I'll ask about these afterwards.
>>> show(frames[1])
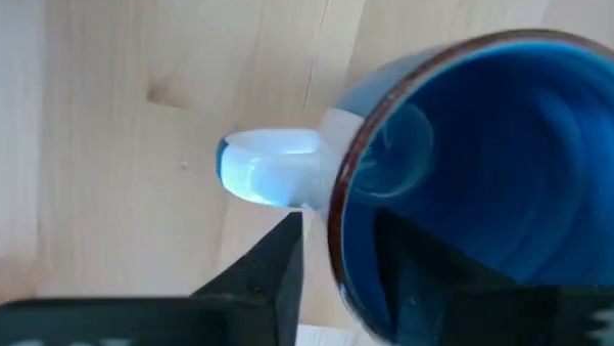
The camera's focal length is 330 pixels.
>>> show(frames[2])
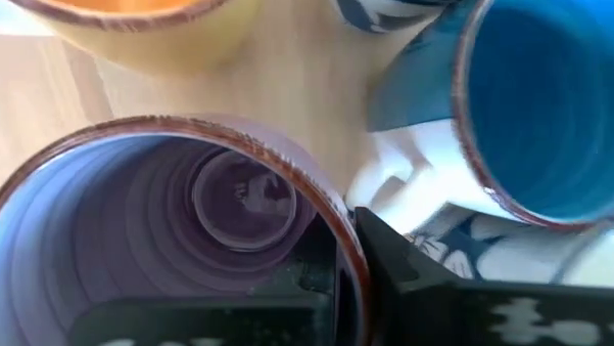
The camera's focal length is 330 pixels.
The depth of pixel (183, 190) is one hundred forty-two millimetres.
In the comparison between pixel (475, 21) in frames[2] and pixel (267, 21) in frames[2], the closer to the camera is pixel (475, 21) in frames[2].
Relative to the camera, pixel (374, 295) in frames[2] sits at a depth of seventy-three millimetres.
